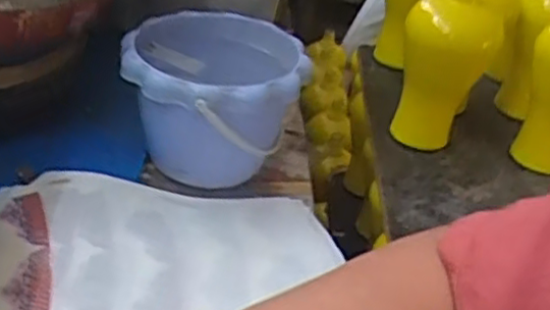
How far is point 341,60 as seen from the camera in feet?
6.425

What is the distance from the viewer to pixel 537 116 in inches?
33.19

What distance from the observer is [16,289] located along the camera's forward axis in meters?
0.496

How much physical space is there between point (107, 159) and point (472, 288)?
408mm

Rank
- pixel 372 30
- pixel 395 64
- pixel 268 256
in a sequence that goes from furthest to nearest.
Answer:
pixel 372 30 → pixel 395 64 → pixel 268 256

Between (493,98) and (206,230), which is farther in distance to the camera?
(493,98)

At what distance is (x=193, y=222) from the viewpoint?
58.5 cm

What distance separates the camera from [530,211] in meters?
0.311

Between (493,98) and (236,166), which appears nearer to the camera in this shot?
(236,166)

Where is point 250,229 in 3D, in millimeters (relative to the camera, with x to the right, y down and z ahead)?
(-21, 62, 598)

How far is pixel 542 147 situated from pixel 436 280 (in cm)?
59.5

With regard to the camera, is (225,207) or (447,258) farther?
(225,207)

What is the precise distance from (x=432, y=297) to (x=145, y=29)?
412 mm

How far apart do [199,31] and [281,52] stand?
0.263 feet

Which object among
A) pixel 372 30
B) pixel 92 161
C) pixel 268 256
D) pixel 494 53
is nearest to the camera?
pixel 268 256

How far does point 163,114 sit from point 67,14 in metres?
0.108

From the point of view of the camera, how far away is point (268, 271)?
55.9cm

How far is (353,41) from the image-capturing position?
2.294 m

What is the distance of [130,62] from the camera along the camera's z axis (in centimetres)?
57.0

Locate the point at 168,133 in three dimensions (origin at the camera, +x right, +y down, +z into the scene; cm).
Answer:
(-8.8, -1.8, 59.8)

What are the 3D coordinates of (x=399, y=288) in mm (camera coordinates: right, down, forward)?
(55, 59, 322)

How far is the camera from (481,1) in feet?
2.718

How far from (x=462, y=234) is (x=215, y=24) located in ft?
1.276
